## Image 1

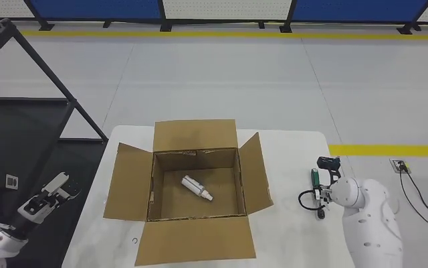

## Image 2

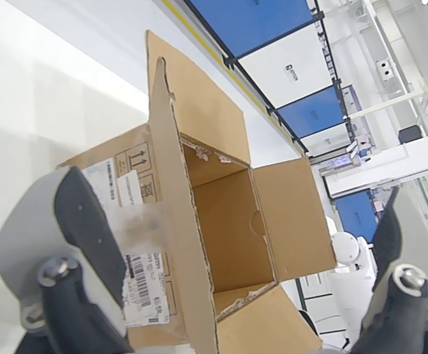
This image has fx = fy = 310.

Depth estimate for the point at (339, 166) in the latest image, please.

19.8 feet.

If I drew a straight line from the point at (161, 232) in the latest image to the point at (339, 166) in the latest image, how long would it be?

20.7 feet.

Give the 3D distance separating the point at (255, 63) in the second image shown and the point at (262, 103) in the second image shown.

3.0 feet.

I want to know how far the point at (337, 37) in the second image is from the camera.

19.3 feet.

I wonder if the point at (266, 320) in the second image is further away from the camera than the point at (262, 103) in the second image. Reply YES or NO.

NO.

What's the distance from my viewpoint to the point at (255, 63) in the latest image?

11.5 feet.

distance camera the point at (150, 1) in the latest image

7.6 feet.

